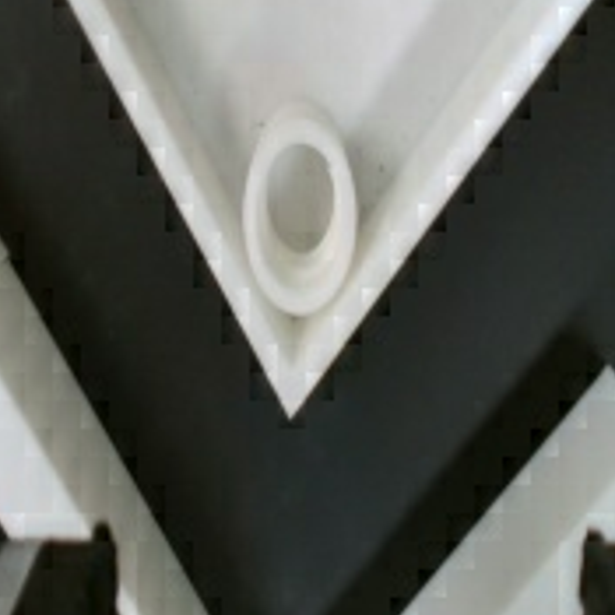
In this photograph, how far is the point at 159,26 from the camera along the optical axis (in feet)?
0.568

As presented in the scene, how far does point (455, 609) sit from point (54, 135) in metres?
0.162

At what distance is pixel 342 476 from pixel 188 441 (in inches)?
2.22

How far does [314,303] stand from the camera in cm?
16.2

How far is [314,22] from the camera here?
0.573 feet

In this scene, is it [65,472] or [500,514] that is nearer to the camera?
[65,472]

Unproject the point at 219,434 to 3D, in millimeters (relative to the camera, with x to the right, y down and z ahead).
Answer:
(-31, 25, 200)

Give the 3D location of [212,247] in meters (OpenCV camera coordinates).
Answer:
(-0.026, -0.009, 0.154)

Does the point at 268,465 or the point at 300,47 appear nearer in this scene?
the point at 300,47

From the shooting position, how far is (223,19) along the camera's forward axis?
174 millimetres

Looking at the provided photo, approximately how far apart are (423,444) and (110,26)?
130 millimetres

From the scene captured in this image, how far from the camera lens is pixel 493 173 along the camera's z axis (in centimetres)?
18.7

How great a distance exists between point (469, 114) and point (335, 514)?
96 millimetres

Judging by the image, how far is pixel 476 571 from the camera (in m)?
0.196

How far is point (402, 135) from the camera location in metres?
0.182

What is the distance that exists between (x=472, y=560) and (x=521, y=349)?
0.046 meters

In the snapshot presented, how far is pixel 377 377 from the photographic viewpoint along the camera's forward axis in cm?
19.8

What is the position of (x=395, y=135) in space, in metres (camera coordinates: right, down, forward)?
(0.029, -0.032, 0.182)

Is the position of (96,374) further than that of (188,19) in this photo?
Yes

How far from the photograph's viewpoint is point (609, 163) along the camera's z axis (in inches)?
7.39

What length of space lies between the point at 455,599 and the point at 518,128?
9.4 cm
